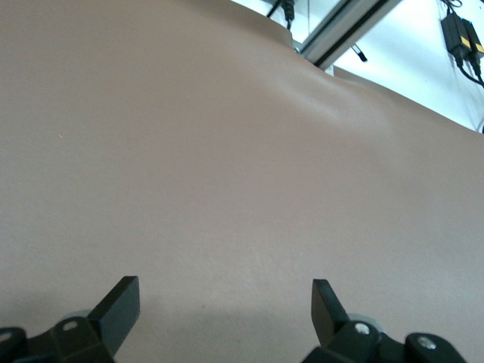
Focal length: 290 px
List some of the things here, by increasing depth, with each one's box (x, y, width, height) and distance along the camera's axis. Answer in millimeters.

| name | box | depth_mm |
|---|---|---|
| aluminum profile beam | [300, 0, 101, 69] | 345 |
| black power adapter | [441, 12, 31, 53] | 638 |

